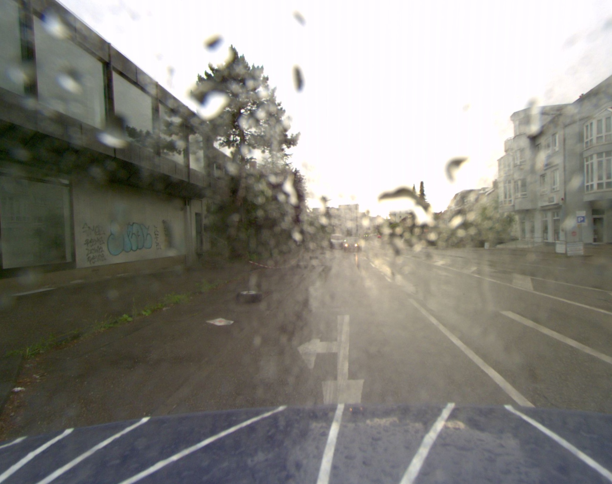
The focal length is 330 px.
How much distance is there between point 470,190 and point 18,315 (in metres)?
78.3

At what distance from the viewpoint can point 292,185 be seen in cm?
2985

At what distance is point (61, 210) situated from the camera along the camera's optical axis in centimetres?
1267

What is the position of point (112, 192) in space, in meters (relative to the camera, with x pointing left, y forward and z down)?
(6.85, 12.61, -1.78)

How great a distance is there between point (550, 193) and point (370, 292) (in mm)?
23818

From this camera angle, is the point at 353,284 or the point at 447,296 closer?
the point at 447,296

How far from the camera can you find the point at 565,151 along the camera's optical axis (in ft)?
71.2

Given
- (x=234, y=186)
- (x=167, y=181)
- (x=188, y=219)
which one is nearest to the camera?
(x=167, y=181)

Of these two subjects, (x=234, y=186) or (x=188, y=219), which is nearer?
(x=188, y=219)

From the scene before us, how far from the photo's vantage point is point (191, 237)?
59.2ft

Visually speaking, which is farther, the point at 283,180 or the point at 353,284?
the point at 283,180

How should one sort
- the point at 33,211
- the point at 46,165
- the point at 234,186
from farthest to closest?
the point at 234,186 → the point at 33,211 → the point at 46,165

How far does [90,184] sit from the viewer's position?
1168 cm

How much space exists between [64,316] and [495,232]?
134ft

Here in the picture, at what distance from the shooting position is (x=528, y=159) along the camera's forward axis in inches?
1058

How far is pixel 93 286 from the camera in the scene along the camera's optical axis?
1124cm

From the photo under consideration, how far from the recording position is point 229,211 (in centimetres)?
2210

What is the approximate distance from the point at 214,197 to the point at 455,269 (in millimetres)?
14686

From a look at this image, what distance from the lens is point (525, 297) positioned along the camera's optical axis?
757cm

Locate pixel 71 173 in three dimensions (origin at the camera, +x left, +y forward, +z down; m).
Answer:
(7.00, 10.78, -2.09)

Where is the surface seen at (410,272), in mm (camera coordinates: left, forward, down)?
(-4721, 13956, 1355)

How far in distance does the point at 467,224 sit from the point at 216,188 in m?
38.8

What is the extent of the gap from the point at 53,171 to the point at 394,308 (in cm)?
975
